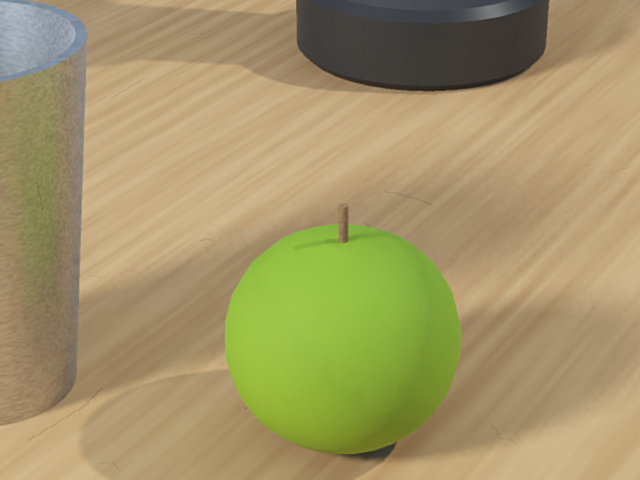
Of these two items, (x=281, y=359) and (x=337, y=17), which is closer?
(x=281, y=359)

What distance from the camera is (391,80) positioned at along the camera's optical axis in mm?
630

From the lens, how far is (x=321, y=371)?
1.227 feet

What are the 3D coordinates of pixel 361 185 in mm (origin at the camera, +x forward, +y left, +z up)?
(553, -15, 20)

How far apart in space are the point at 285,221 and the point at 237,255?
0.029 m

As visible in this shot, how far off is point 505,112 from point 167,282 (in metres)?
0.187

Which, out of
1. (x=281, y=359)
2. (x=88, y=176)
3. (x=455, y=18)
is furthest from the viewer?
(x=455, y=18)

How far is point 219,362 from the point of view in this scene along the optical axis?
44.7 cm

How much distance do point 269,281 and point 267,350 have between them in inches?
0.70

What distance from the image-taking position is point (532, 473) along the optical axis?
0.398m

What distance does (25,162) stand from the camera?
1.247 feet

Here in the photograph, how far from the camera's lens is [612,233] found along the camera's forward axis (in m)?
0.519

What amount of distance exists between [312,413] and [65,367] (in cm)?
8.3

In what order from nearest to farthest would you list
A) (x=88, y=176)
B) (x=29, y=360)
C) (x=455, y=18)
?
(x=29, y=360) < (x=88, y=176) < (x=455, y=18)

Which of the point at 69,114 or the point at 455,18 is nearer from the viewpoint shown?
the point at 69,114

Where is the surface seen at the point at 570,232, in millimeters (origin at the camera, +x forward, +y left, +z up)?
(520, -85, 3)

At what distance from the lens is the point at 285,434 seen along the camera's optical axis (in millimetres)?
391

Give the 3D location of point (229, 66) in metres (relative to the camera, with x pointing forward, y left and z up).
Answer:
(0.660, 0.039, 0.075)

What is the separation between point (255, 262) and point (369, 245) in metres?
0.031

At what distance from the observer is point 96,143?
0.587 m

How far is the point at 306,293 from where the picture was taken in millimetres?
377

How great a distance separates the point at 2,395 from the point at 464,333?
139 mm

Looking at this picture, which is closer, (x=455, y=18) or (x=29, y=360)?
(x=29, y=360)
